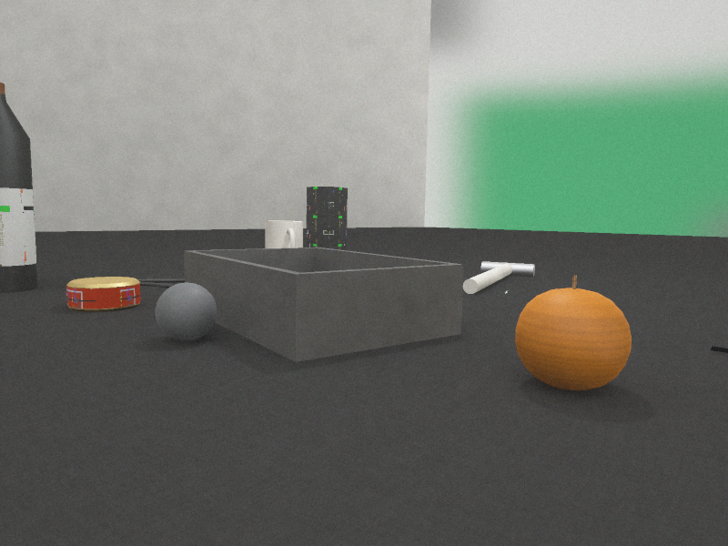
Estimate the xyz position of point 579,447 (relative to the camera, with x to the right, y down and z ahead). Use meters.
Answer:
(0.119, 0.096, 0.290)

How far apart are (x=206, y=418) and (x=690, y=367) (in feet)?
1.31

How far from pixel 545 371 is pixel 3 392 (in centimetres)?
37.5

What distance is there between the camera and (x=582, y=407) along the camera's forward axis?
0.35m

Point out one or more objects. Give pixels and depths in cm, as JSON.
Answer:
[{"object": "ball", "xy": [186, 311], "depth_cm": 48.4}, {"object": "can", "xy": [103, 294], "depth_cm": 64.4}, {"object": "box", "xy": [327, 217], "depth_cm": 117.8}, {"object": "hammer", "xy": [496, 274], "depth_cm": 97.7}]

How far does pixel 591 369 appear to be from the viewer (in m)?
0.35

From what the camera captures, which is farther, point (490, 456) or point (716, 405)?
point (716, 405)

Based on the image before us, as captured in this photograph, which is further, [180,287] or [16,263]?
[16,263]

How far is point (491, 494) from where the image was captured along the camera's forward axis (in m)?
0.24

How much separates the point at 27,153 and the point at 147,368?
57.0 centimetres

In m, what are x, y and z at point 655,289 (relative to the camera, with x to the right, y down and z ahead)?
(0.524, 0.030, 0.945)

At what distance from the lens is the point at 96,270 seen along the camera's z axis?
109.0cm

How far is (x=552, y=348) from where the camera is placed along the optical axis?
1.181 feet

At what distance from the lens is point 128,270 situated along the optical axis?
1101 mm

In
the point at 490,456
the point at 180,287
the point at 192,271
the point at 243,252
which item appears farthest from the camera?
the point at 243,252

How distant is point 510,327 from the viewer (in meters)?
0.60

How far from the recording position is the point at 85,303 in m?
0.64

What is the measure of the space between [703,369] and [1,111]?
941 mm
